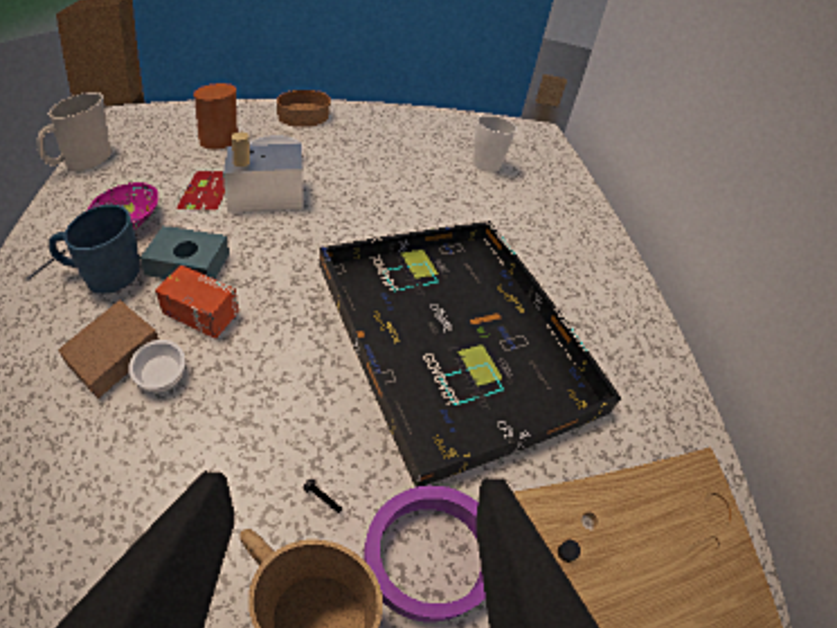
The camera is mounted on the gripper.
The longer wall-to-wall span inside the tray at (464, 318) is 243 mm.
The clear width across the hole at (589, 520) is 15 mm.
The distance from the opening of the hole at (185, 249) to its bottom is 19 mm.
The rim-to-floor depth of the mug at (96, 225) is 58 mm.
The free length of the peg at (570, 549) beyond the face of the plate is 7 mm.
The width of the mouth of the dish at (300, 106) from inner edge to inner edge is 81 mm.
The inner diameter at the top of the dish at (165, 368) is 44 mm.
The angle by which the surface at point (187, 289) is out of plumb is 89 degrees.
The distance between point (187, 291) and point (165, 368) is 72 mm.
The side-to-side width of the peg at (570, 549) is 16 mm.
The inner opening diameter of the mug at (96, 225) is 67 mm.
